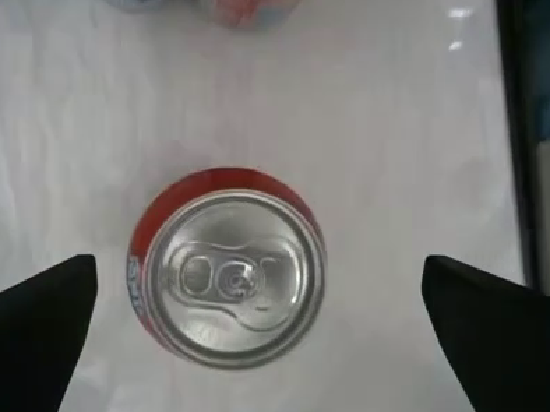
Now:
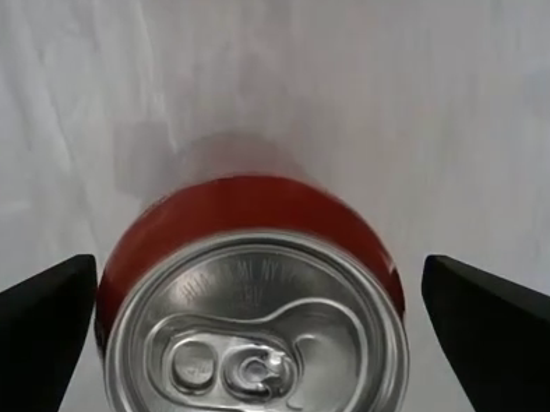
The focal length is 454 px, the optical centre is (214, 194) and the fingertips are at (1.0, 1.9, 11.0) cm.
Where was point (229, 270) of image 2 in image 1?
[220, 216]
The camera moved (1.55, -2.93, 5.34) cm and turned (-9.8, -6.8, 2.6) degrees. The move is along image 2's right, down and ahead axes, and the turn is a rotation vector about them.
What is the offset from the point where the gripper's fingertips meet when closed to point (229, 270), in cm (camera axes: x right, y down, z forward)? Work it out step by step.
Match in image 1: (220, 216)
Lens distortion: small
Without the rotation = (220, 216) rotated by (9.8, 6.8, -2.6) degrees = (274, 136)
Parallax in y = 136 - 270 = -134 px
Pixels from centre = 136 - 194 = -58 px
Depth = (focal length * move down - pixels from centre * move ahead) / parallax = (454 * (-2.93) - (-58) * 5.34) / (-134) = (-1330.22 - (-309.72)) / (-134) = -1020.5 / (-134) = 7.6 cm
Right of the camera = (x - centre x) * depth / focal length = (229 - 214) * 7.6 / 454 = 0.3 cm
Down from the camera = (y - centre y) * depth / focal length = (270 - 194) * 7.6 / 454 = 1.3 cm
Offset = (right, down, depth) - fingertips = (0.3, 1.3, 7.6) - (1.0, 1.9, 11.0) = (-0.7, -0.6, -3.4) cm
Would the fingertips close on that exact spot? maybe
